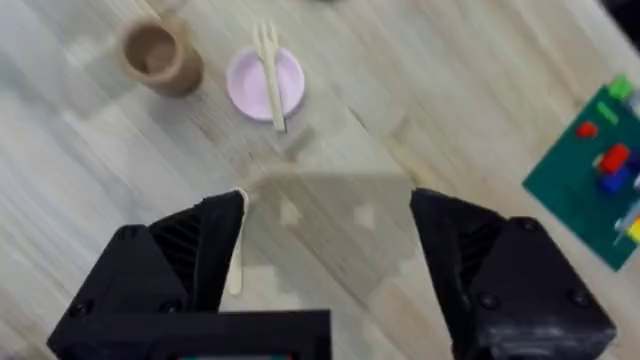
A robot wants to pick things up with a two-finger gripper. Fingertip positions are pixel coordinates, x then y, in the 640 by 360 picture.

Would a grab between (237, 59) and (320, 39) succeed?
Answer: No

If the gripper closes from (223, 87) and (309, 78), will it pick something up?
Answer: Yes

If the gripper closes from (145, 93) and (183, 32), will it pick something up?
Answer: Yes

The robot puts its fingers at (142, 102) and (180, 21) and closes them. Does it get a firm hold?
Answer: Yes

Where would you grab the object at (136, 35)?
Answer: [[131, 90], [192, 33]]

